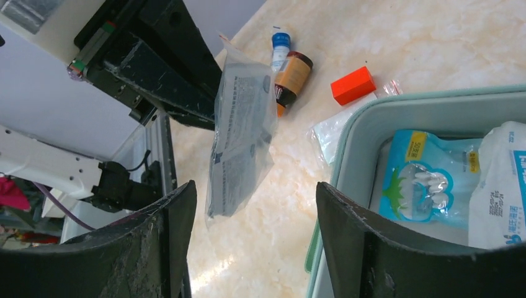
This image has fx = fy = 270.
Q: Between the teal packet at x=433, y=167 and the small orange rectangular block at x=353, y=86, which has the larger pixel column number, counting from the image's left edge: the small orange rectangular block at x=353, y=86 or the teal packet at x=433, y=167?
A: the teal packet
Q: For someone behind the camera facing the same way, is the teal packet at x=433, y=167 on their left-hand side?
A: no
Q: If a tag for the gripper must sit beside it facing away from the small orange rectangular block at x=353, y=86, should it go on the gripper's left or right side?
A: left
